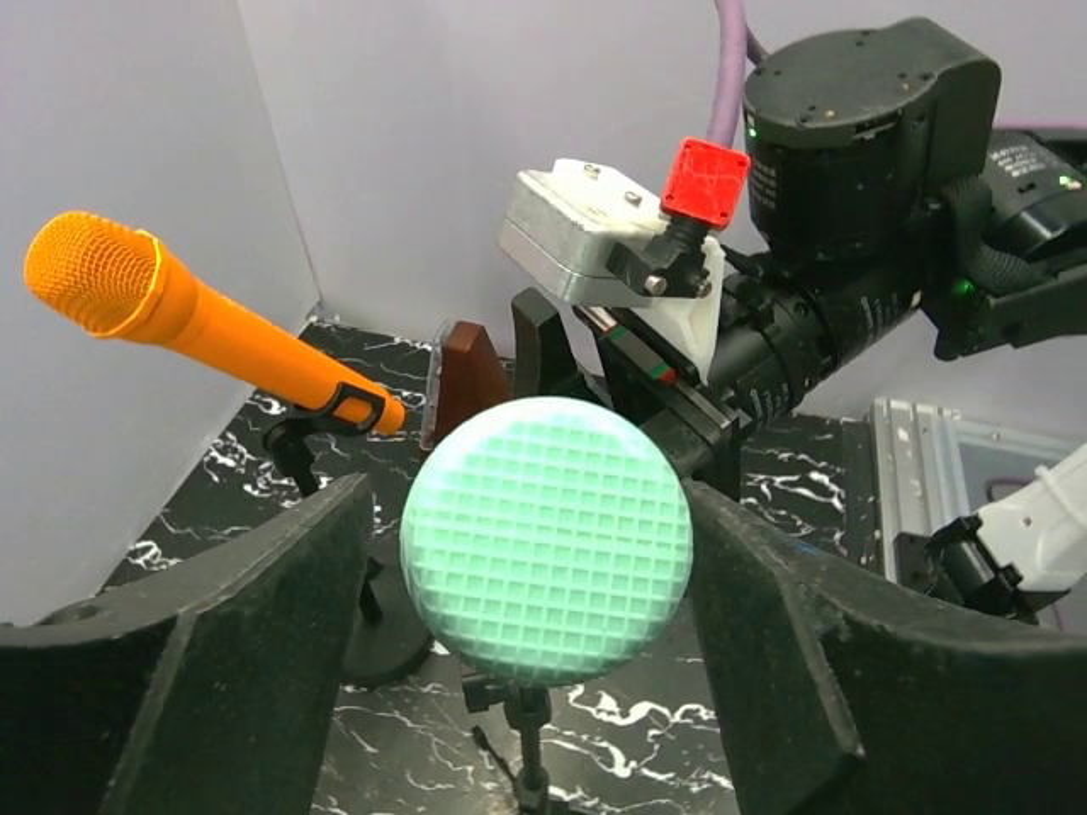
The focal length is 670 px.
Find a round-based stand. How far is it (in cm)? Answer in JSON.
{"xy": [391, 644], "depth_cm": 59.0}
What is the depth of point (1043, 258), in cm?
23.0
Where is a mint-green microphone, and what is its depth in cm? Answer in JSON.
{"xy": [546, 530], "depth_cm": 12.1}
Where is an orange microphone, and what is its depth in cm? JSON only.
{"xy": [104, 272], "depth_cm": 26.3}
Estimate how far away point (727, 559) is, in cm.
11.3
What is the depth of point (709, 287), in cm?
19.2
